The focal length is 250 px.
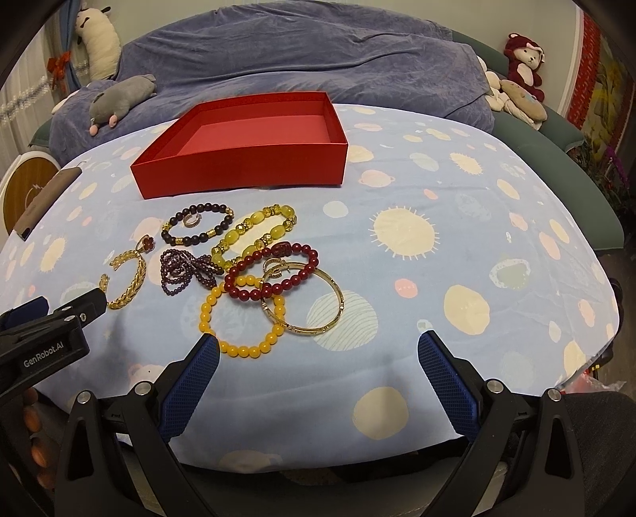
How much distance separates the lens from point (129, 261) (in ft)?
0.61

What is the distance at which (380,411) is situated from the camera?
0.13 meters

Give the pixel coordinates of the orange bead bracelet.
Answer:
[243,316]

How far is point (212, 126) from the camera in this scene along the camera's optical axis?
365 millimetres

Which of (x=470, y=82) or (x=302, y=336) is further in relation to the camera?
(x=470, y=82)

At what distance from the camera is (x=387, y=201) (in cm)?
24.5

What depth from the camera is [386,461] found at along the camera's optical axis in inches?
4.40

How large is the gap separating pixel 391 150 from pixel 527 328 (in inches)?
11.25

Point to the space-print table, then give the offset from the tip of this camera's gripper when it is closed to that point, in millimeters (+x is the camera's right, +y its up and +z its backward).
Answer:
[437, 278], offset (97, 27, -60)

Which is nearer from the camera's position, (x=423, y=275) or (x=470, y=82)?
(x=423, y=275)

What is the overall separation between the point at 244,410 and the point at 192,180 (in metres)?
0.23

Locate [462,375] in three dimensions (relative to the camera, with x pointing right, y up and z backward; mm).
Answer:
(52, -40, -73)

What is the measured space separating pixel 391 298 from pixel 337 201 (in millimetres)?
116

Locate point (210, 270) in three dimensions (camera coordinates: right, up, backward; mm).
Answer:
(-84, -2, -178)

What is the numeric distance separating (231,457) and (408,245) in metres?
0.21

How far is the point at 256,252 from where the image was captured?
187mm

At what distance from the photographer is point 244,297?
0.514 ft

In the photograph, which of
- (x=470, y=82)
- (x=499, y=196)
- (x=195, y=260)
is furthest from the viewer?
(x=470, y=82)

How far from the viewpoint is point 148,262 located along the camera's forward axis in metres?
0.18
